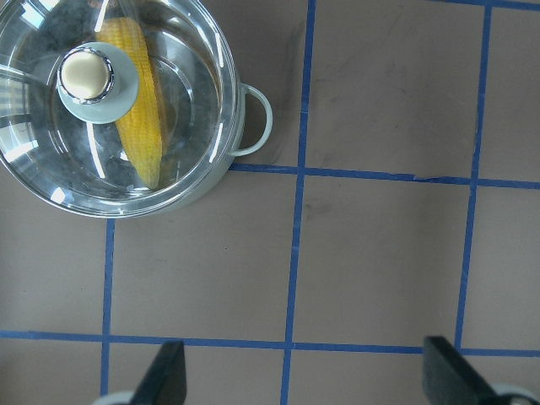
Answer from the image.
1. What distance is the lid @ column 85, row 80 from the camera at?
1: 305 millimeters
2: 79 millimeters
3: 155 millimeters
4: 601 millimeters
1: 305 millimeters
2. What distance is the surface at column 494, row 90 from the camera at?
1: 520 millimeters
2: 2128 millimeters
3: 1052 millimeters
1: 520 millimeters
3. What distance is the surface at column 377, row 205 from the camera at?
1: 839 millimeters
2: 325 millimeters
3: 202 millimeters
4: 522 millimeters
4: 522 millimeters
4. What distance is the surface at column 333, row 59 from the camera at?
1: 506 millimeters
2: 826 millimeters
3: 1350 millimeters
1: 506 millimeters
